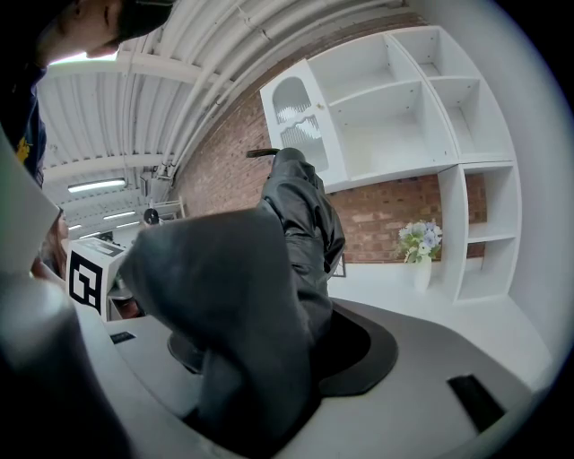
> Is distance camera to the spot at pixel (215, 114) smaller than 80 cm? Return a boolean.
false
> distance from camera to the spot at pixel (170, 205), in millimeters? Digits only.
2026
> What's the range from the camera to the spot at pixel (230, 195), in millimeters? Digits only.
1331
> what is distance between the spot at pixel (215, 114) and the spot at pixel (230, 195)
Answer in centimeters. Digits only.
99.7
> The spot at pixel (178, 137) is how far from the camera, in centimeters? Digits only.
132.9
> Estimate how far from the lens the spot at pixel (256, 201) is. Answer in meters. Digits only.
1.136
